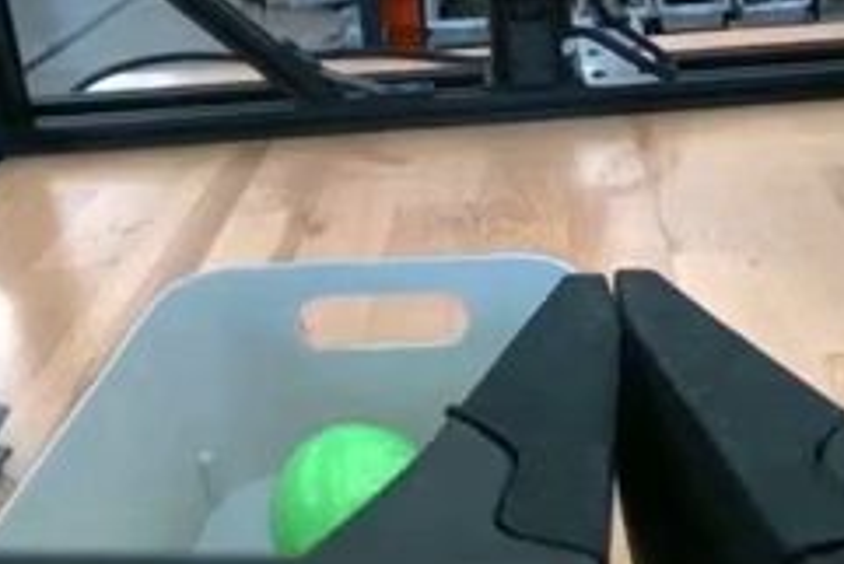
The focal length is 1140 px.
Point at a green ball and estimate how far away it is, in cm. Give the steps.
Position in the image: (344, 464)
Edge pixels: (273, 524), (386, 429)
Apparent size = √((386 - 273)² + (524 - 429)²) = 148 px
Real size ≈ 4.2 cm
Depth = focal length · real size / apparent size = 1140 · 4.2 / 148 = 32.4 cm
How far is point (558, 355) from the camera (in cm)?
8.4
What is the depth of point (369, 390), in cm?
39.1
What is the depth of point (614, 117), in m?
0.744
